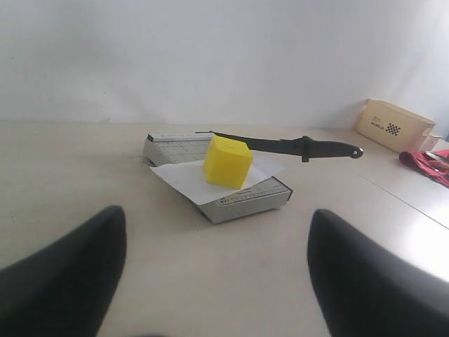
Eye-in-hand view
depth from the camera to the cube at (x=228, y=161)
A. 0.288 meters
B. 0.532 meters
B
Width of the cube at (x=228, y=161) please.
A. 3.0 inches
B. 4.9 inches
A
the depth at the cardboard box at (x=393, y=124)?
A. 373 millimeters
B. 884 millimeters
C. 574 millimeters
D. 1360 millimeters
D
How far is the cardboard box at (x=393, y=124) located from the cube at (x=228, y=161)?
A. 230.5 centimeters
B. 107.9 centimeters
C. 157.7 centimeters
B
